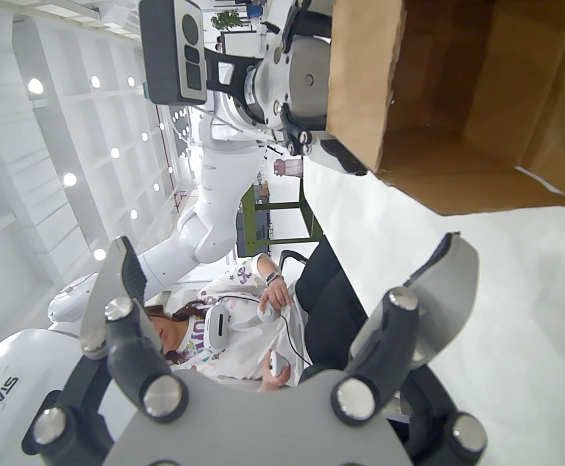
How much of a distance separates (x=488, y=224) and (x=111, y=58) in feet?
22.420

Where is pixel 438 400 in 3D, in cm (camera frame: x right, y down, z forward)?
(4.8, 5.2, 7.9)

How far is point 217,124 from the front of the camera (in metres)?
0.307

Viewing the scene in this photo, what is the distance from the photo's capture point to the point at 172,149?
6.356m

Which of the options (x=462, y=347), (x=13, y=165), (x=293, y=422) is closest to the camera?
(x=293, y=422)

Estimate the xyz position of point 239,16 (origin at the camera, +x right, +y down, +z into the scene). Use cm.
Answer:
(-75.8, -382.7, 411.2)

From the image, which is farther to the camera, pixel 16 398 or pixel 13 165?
pixel 13 165

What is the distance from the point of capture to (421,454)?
0.069 metres

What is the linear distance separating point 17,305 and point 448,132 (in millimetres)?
5513

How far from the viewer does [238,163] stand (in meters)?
0.367

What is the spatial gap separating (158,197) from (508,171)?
6980 mm

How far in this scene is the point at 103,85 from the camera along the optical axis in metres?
4.570

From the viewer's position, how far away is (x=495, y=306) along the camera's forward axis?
0.153 metres

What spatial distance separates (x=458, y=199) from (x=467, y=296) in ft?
0.146

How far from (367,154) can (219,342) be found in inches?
33.17

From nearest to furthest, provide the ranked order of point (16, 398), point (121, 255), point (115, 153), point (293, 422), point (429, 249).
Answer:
point (293, 422)
point (121, 255)
point (429, 249)
point (16, 398)
point (115, 153)

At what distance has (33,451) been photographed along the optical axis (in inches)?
9.27

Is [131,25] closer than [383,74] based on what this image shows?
No

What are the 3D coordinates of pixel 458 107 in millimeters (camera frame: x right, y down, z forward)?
(110, -78, 151)

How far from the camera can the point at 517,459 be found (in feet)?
0.461

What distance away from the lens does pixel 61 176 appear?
4.235 metres

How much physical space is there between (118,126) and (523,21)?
6409mm

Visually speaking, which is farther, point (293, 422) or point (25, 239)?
point (25, 239)
